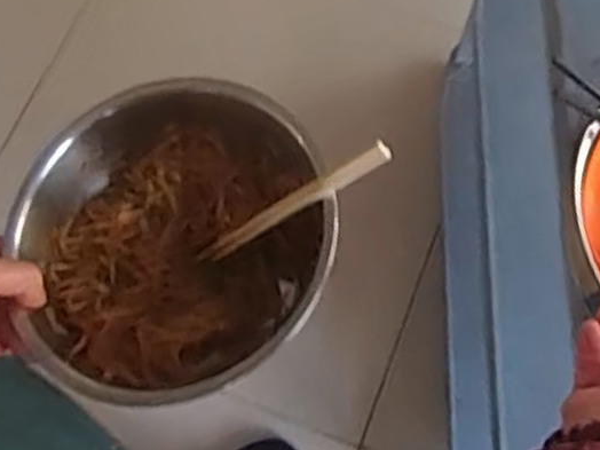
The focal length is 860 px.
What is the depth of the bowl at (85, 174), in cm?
59.7
